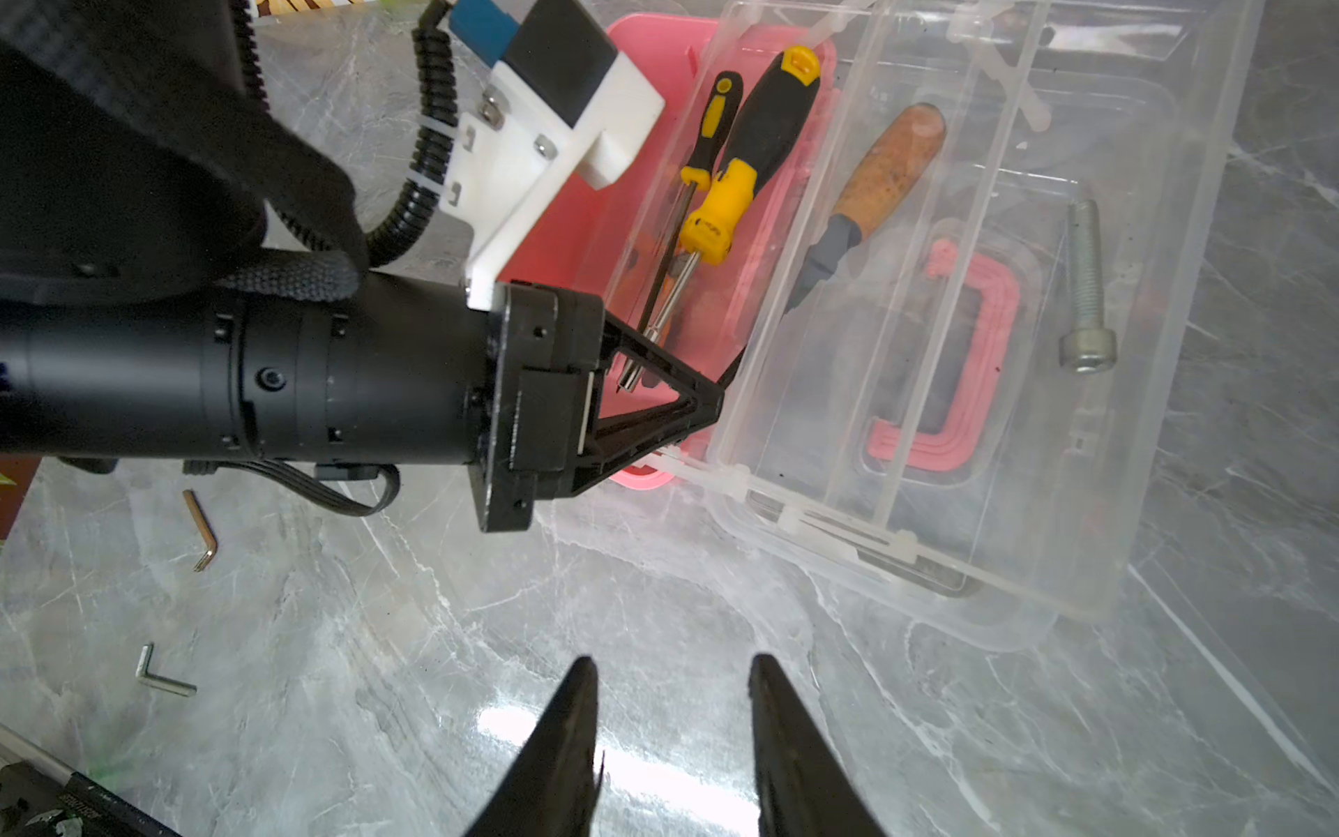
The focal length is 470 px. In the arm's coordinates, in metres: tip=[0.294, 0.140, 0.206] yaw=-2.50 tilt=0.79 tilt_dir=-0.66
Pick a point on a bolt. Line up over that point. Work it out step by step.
Bolt: pixel (1090, 341)
Going straight down, the gripper lands at: (752, 606)
Offset right in the image ≈ 0.130 m
Offset up in the image ≈ 0.089 m
Image right, in the arm's axes = (cos(yaw), sin(yaw)) = (cos(-2.50), sin(-2.50)) = (-0.801, -0.598)
Image up, in the arm's axes = (-sin(yaw), cos(yaw)) = (0.598, -0.801)
Move = offset right * image right + offset up * image up = 0.130 * (-0.801, -0.598) + 0.089 * (0.598, -0.801) = (-0.051, -0.149) m
Target = tip + move = (0.294, 0.140) + (-0.051, -0.149) = (0.243, -0.009) m
Length of the move = sqrt((-0.051)^2 + (-0.149)^2) = 0.157 m
Lined up before the move (within 0.02 m)? 0.157 >= 0.02, so no
